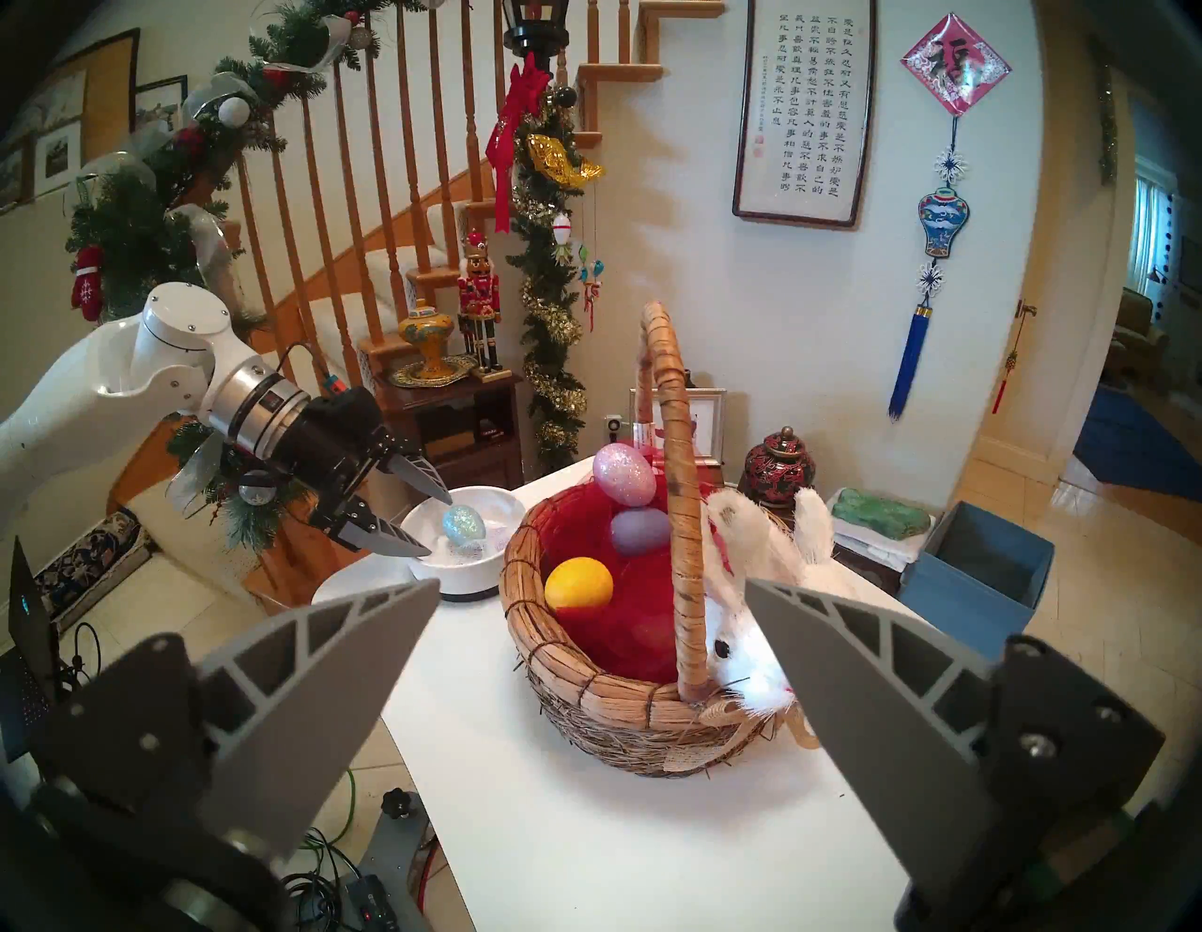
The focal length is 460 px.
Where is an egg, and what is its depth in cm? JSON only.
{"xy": [578, 584], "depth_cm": 28.5}
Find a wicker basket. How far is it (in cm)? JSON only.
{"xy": [657, 729], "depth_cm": 22.6}
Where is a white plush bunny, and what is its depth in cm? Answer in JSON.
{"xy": [732, 671], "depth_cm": 20.4}
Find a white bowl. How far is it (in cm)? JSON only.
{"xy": [461, 574], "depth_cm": 42.1}
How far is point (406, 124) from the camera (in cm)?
114.9
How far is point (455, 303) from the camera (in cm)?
135.5
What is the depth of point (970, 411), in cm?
116.9
